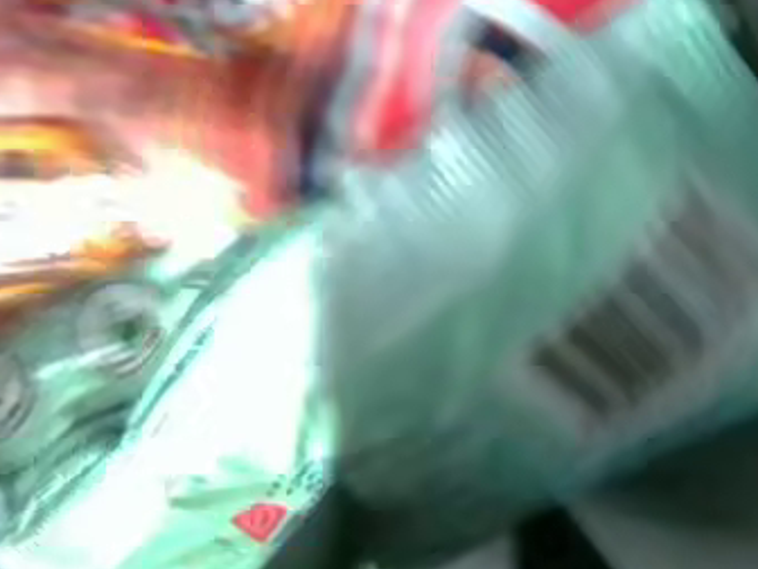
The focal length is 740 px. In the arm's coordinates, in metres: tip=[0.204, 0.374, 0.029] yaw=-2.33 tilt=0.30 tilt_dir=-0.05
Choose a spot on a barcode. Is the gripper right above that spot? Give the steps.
Barcode: at (659, 330)
Spot straight below the gripper: (429, 527)
Offset right in the image ≈ 0.028 m
Offset up in the image ≈ 0.026 m
Image right, in the arm's axes = (cos(yaw), sin(yaw)) = (cos(-2.33), sin(-2.33)) = (-0.688, -0.725)
Image up, in the arm's axes = (-sin(yaw), cos(yaw)) = (0.725, -0.688)
Move = offset right × image right + offset up × image up = 0.028 × (-0.688, -0.725) + 0.026 × (0.725, -0.688) = (0.000, -0.038) m
Target = tip + move = (0.204, 0.374) + (0.000, -0.038) = (0.204, 0.336) m
Distance to move = √(0.000² + (-0.038)²) = 0.038 m
Lined up (within 0.02 m)? 0.038 ≥ 0.02, so no
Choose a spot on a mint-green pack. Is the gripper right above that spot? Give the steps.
Mint-green pack: at (623, 265)
Spot straight below the gripper: (429, 527)
Offset right in the image ≈ 0.022 m
Offset up in the image ≈ 0.035 m
Image right, in the arm's axes = (cos(yaw), sin(yaw)) = (cos(-2.33), sin(-2.33)) = (-0.688, -0.725)
Image up, in the arm's axes = (-sin(yaw), cos(yaw)) = (0.725, -0.688)
Move = offset right × image right + offset up × image up = 0.022 × (-0.688, -0.725) + 0.035 × (0.725, -0.688) = (0.010, -0.040) m
Target = tip + move = (0.204, 0.374) + (0.010, -0.040) = (0.214, 0.334) m
Distance to move = √(0.010² + (-0.040)²) = 0.041 m
Lined up (within 0.02 m)? 0.041 ≥ 0.02, so no
